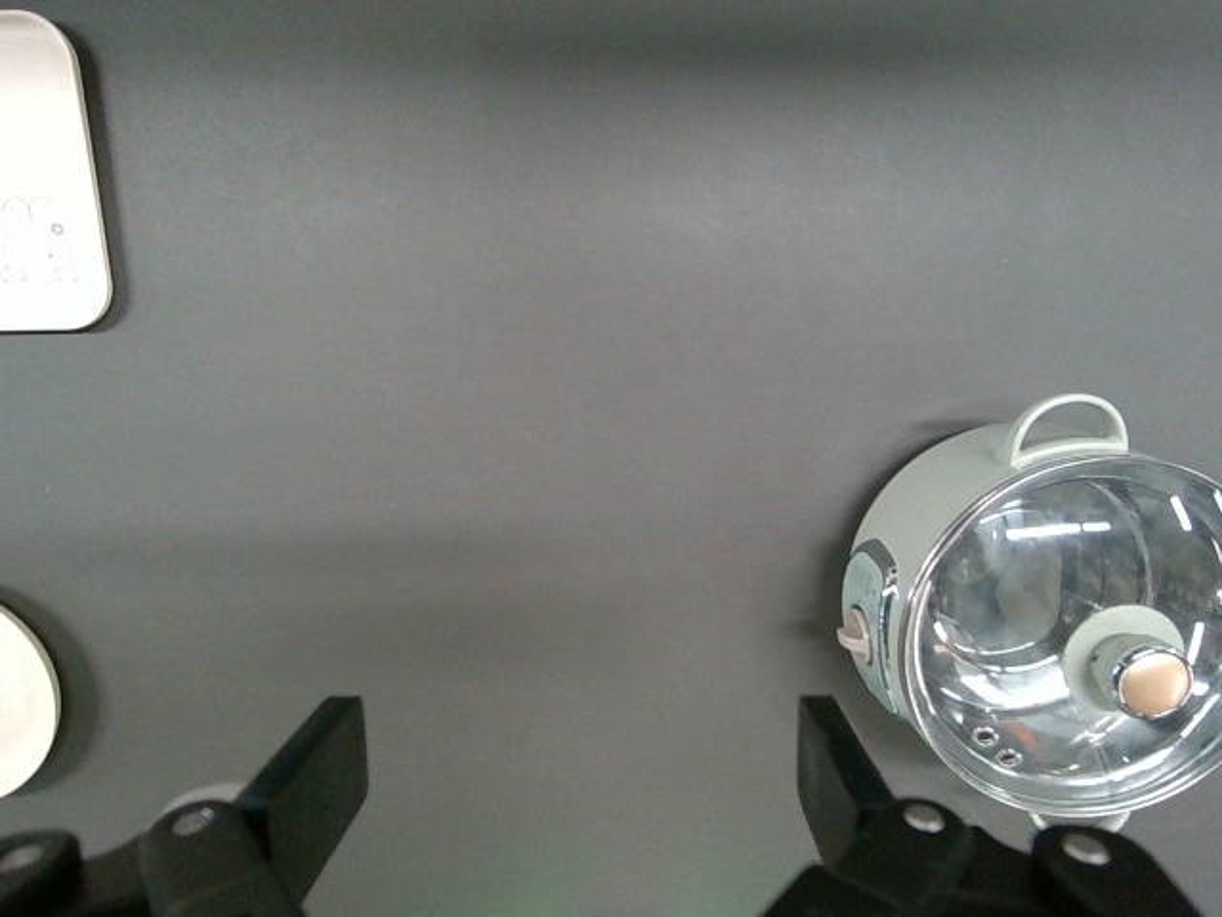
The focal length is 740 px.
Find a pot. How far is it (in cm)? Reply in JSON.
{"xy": [1041, 610], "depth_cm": 54.1}
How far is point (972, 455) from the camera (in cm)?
49.9
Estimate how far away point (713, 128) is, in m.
0.53
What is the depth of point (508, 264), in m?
0.55
